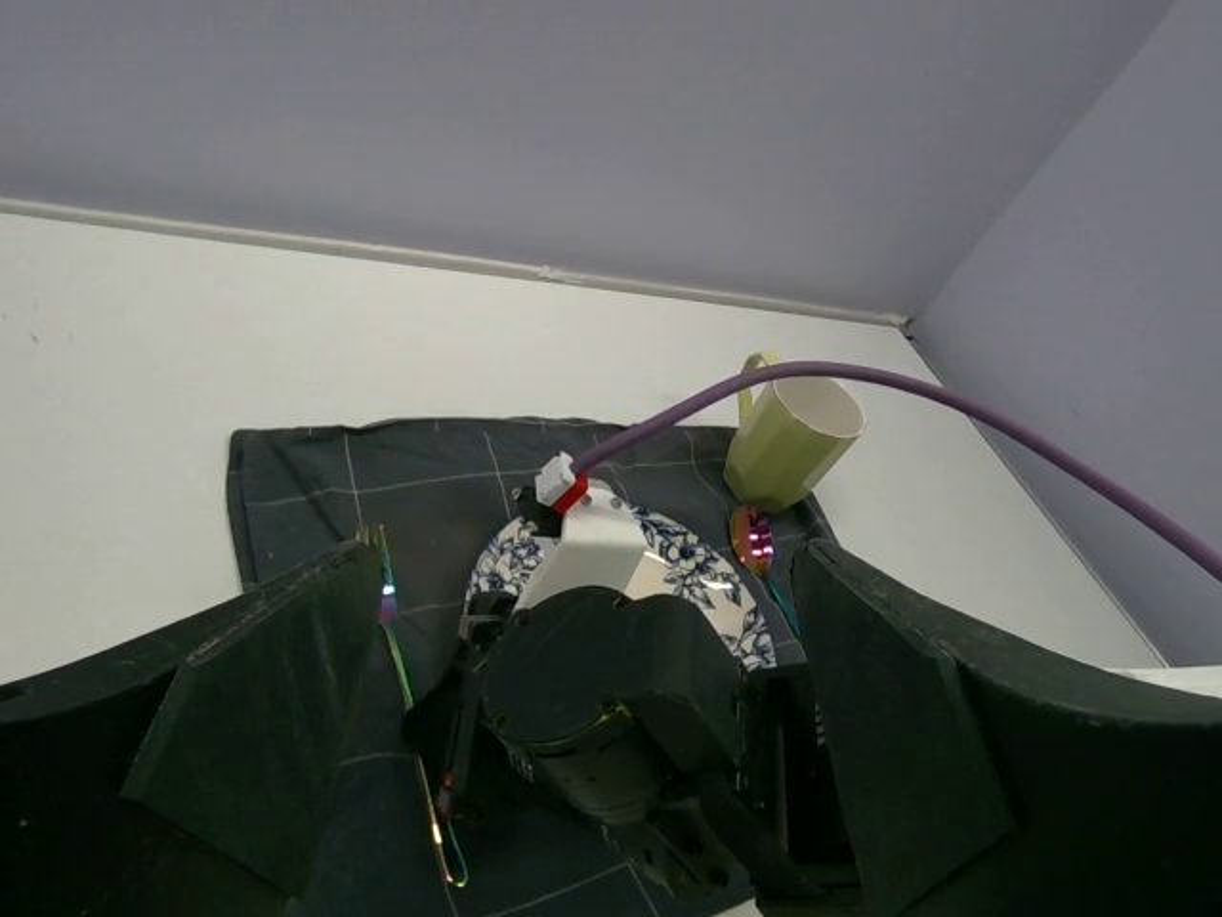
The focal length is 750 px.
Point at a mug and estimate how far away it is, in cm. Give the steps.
Position in the image: (804, 421)
Edges: (734, 490), (830, 379)
Apparent size = sqrt((830 - 734)^2 + (490 - 379)^2) = 147 px
Actual size: about 11.9 cm
Depth = focal length * actual size / apparent size = 750 * 11.9 / 147 = 60.7 cm
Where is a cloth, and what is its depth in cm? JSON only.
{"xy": [434, 482], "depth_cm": 50.8}
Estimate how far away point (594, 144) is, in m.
0.694
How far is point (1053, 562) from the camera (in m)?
0.759
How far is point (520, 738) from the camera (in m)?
0.214
